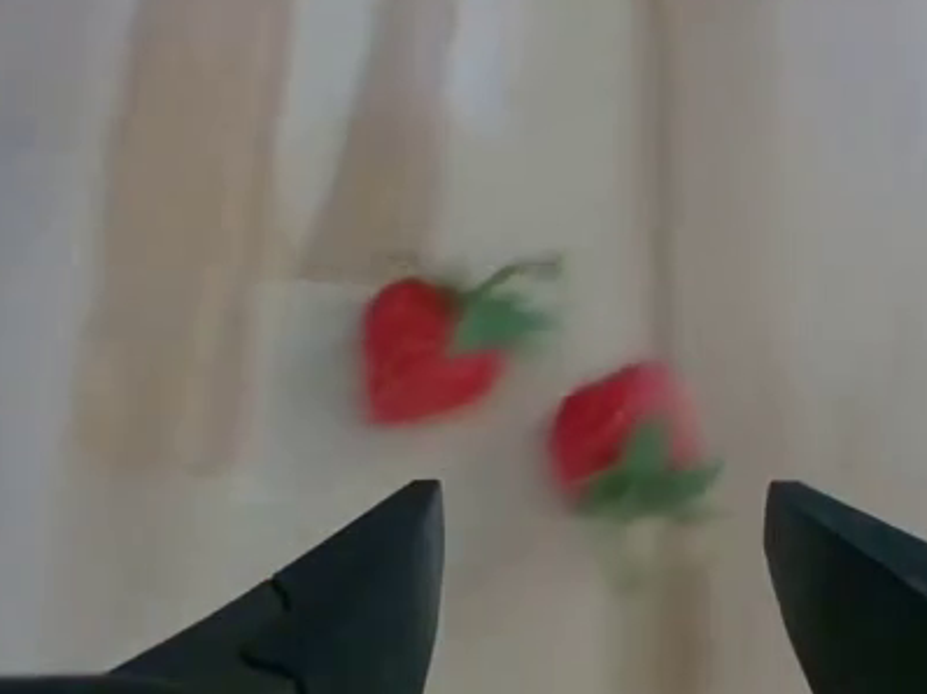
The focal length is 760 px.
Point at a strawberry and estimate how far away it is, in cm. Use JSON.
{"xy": [441, 331], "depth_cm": 16.6}
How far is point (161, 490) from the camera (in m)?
0.18
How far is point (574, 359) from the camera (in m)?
0.18
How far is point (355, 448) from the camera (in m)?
0.18
